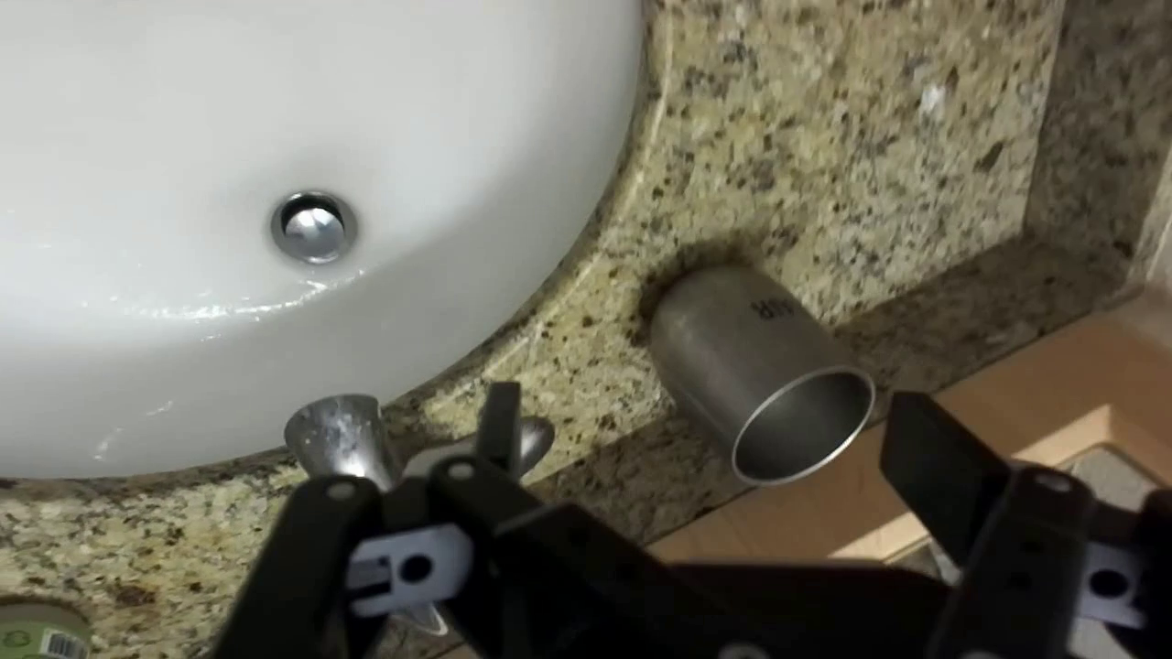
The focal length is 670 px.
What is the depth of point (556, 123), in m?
0.412
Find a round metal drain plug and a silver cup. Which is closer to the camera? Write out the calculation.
Round metal drain plug: at (315, 227), depth ≈ 44.6 cm
Silver cup: at (766, 383), depth ≈ 30.5 cm
Depths: 30.5 < 44.6
Closer to the camera: silver cup
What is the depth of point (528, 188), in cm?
44.1
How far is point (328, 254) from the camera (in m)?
0.460
